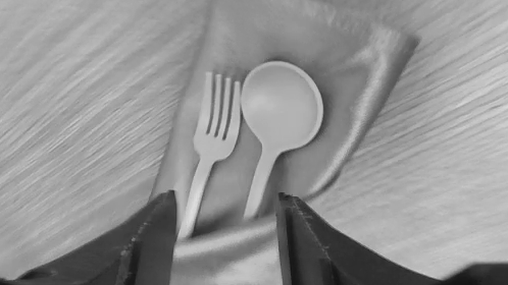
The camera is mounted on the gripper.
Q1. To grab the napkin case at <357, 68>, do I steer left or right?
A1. right

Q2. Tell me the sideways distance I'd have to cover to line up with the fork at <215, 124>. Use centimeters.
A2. left 0.8 cm

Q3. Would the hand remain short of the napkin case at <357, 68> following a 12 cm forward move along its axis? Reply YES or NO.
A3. NO

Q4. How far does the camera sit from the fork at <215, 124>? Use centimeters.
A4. 20.4 cm

